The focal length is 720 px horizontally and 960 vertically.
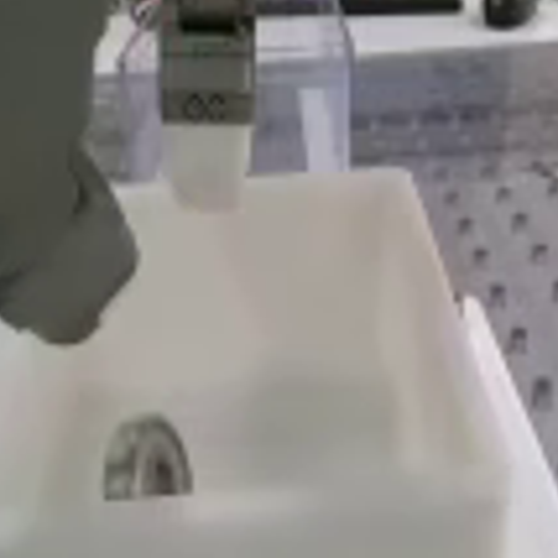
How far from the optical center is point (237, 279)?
0.212 meters

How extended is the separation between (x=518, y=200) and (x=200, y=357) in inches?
6.96

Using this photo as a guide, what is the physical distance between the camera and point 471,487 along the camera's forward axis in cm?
11.3

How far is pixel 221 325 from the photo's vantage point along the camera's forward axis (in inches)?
8.58

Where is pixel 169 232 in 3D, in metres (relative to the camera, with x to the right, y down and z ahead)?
(-0.031, -0.011, 0.207)

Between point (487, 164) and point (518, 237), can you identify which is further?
point (487, 164)

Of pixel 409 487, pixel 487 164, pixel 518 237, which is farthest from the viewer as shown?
pixel 487 164

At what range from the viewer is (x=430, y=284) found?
157mm

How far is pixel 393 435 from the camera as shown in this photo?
206 mm

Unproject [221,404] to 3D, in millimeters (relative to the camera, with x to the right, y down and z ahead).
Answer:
(-17, 28, 221)

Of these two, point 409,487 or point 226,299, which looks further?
point 226,299

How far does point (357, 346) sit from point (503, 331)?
0.063m

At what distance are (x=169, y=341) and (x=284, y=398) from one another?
0.037 meters

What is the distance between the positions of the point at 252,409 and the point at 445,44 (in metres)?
0.655

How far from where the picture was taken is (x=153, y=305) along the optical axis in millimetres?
216

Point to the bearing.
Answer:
(148, 456)

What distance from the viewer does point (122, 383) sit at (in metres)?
0.222

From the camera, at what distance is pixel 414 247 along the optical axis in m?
0.171
